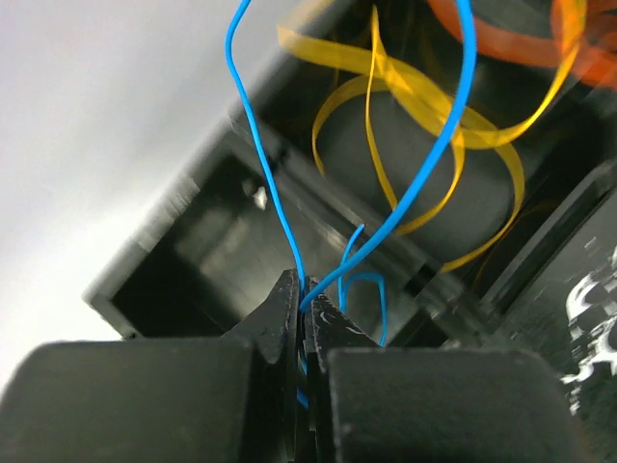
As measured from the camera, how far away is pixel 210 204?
21.8 centimetres

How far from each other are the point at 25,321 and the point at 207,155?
0.199 metres

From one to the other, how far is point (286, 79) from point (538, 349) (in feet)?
0.728

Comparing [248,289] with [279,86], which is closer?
[279,86]

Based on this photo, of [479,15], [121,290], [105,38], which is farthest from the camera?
[105,38]

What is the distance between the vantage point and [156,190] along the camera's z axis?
0.291m

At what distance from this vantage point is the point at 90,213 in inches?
9.94

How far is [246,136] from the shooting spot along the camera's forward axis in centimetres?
18.8

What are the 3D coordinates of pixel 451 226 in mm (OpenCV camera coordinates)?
(94, -6, 248)

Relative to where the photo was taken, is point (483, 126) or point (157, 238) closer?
point (157, 238)

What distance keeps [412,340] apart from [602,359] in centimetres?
11.6

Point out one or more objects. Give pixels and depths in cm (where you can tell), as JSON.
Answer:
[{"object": "blue cable", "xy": [438, 154]}, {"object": "black bin", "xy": [194, 241], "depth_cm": 23.3}, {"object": "orange cable", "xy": [501, 38]}]

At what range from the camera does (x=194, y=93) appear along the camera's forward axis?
0.258 meters

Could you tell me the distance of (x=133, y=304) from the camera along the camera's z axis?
0.666ft

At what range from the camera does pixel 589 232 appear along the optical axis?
0.770ft

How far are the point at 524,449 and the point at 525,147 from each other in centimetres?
24.8

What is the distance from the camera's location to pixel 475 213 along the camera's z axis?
9.69 inches

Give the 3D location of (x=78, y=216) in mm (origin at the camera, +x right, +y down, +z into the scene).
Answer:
(-153, -12, 247)
